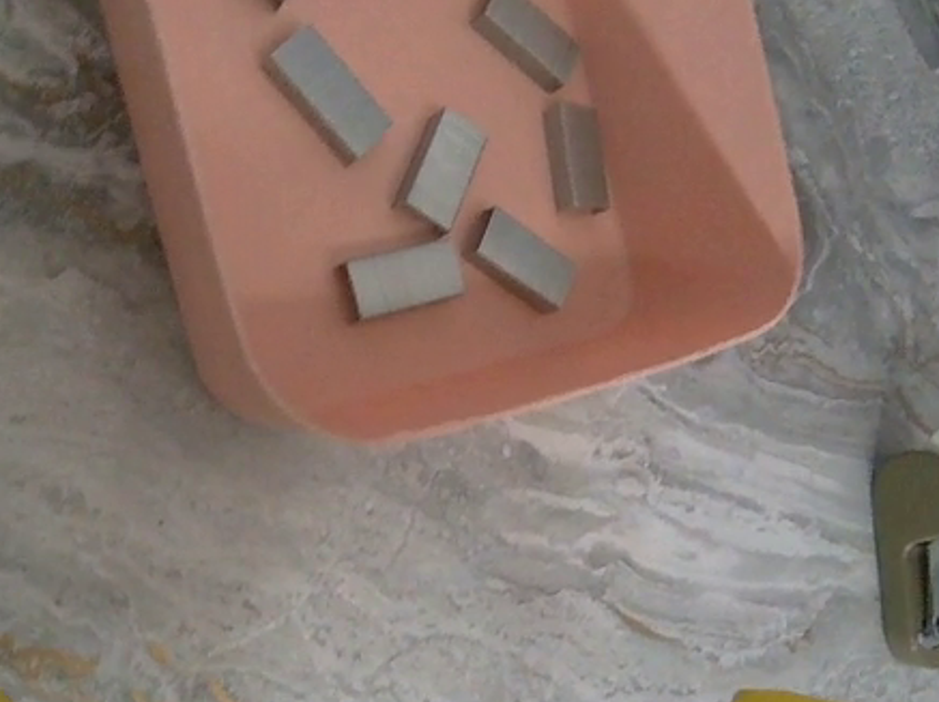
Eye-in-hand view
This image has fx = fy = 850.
- Quick one: depth of the short dark-grey metal staples @ [439, 168] (millimetres)?
- 183 millimetres
- What's the short dark-grey metal staples @ [439, 168]'s width (millimetres)?
- 12 millimetres
